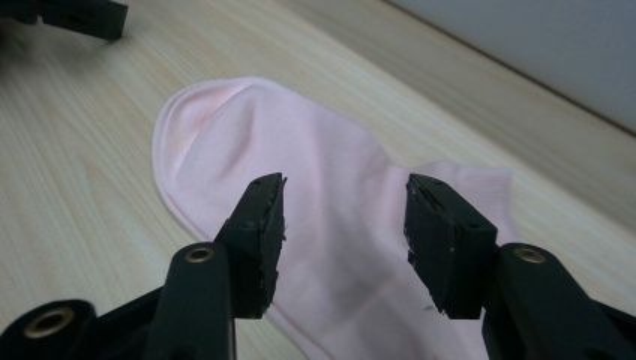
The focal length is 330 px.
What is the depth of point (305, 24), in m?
0.198
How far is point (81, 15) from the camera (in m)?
0.185
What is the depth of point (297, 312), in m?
0.128
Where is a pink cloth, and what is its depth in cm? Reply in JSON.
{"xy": [242, 131], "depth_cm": 16.9}
